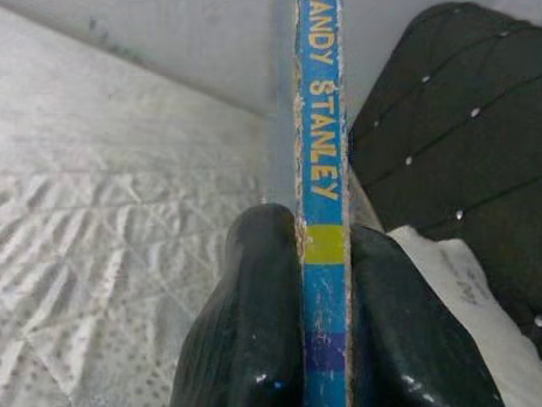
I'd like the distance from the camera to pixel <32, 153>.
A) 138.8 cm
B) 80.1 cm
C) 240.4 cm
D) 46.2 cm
B)
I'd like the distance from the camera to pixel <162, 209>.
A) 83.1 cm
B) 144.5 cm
A)
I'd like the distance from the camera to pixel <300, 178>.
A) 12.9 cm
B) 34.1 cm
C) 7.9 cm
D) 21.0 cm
C)
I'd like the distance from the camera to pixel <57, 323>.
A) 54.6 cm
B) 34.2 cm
A)
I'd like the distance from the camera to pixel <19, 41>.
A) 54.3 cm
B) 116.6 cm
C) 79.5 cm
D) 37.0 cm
B)
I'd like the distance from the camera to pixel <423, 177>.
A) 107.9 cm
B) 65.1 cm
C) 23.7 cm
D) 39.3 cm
A)
